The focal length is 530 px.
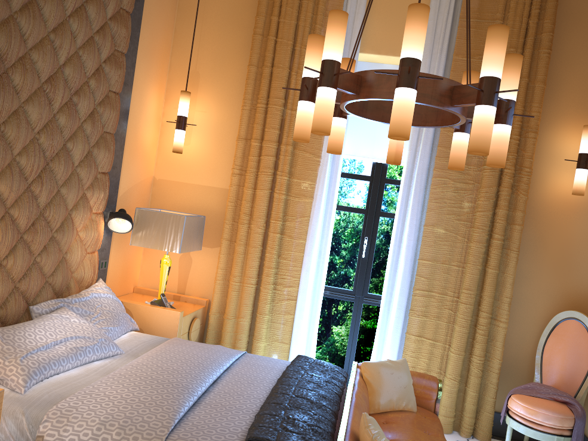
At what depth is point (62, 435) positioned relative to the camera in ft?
7.45

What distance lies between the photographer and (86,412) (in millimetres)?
2394

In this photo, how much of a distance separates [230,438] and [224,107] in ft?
10.2

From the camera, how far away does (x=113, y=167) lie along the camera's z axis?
13.2 ft

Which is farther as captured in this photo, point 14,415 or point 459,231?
point 459,231

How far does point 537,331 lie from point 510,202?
109cm

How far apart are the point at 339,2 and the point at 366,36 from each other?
0.35 metres

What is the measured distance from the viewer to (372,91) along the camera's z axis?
7.81 feet

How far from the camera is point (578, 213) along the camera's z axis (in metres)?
4.25

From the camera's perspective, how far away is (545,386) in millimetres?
3919

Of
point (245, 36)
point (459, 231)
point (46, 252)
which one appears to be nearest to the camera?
point (46, 252)

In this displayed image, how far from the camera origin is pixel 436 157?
428 centimetres

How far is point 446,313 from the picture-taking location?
4.28 meters

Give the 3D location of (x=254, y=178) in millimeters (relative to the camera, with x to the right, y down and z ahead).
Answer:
(-333, -358, 4481)

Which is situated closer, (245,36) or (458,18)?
(458,18)

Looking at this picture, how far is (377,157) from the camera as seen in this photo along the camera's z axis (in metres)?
4.73

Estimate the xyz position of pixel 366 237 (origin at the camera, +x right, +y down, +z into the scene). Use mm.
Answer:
(652, 156, 4738)

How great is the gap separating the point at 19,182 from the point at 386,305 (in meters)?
2.87

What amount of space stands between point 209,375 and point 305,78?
68.0 inches

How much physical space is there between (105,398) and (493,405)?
9.94ft

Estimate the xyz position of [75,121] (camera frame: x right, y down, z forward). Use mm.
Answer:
(-1388, -629, 3377)

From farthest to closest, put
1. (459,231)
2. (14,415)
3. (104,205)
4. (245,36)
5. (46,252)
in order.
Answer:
(245,36) → (459,231) → (104,205) → (46,252) → (14,415)
